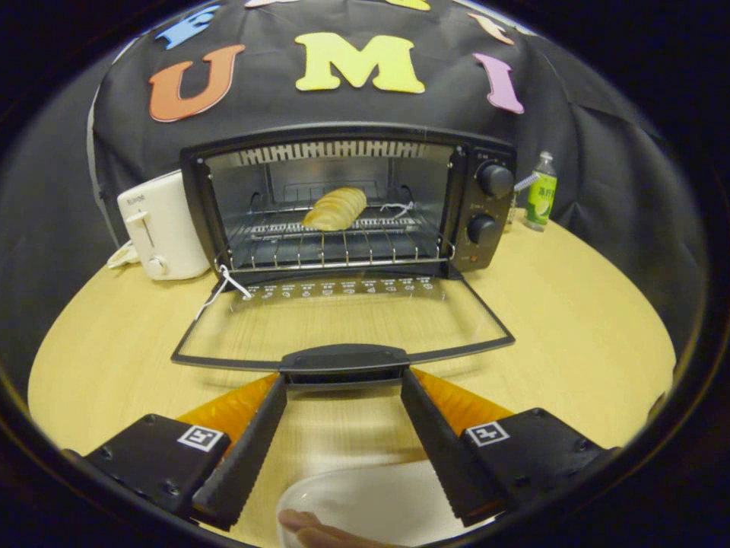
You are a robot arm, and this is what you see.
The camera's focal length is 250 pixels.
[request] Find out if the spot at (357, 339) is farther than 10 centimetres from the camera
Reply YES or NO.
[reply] YES.
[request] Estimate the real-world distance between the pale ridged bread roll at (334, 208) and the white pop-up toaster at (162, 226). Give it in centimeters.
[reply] 20.6 centimetres.
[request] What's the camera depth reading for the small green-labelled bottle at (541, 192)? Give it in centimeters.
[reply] 40.0 centimetres.
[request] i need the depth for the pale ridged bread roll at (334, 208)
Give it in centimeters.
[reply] 23.4 centimetres.
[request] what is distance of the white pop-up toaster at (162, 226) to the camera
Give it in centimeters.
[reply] 21.5 centimetres.
